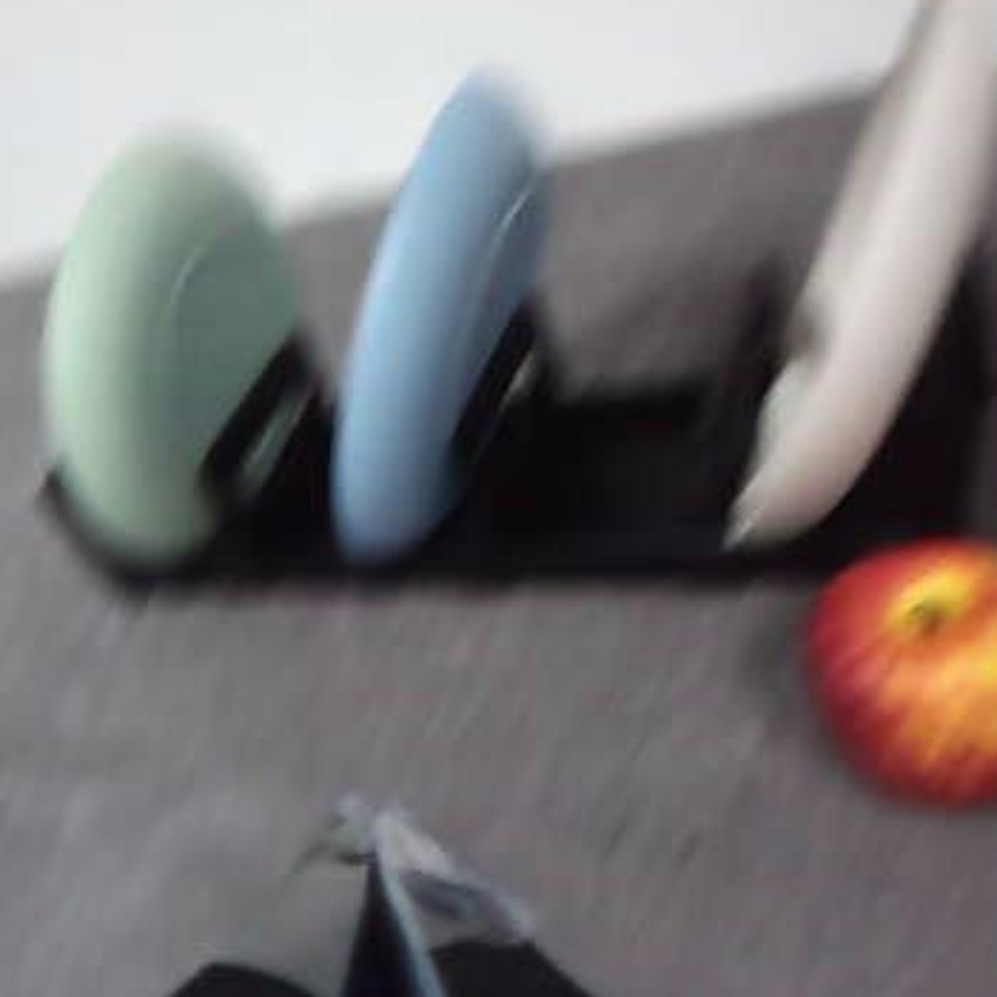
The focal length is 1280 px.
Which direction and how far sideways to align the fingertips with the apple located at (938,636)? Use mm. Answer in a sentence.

The lateral move that lines the hand up with the apple located at (938,636) is 157 millimeters right.

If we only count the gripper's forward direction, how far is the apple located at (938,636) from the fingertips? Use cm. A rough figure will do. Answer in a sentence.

Along where the gripper points, the separation between its tips and the apple located at (938,636) is 21 centimeters.

